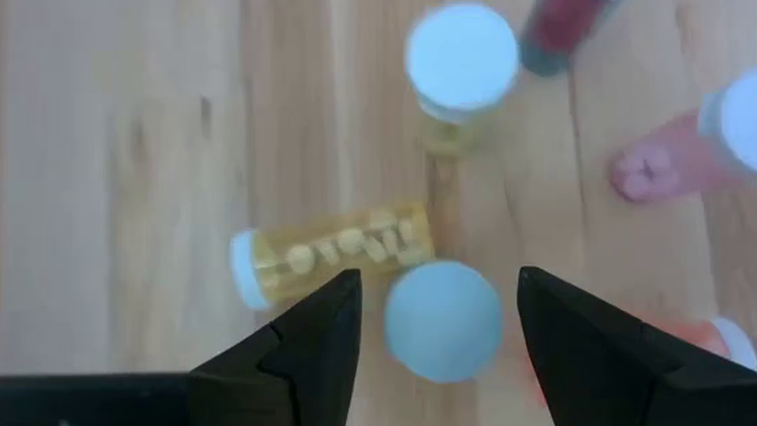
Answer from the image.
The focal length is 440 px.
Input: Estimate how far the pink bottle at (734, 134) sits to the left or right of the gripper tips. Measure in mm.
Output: 66 mm right
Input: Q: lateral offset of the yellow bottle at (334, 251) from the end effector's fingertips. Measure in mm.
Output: 34 mm left
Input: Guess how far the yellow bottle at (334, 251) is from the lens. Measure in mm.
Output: 159 mm
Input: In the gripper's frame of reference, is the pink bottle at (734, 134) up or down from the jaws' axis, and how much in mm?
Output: 38 mm up
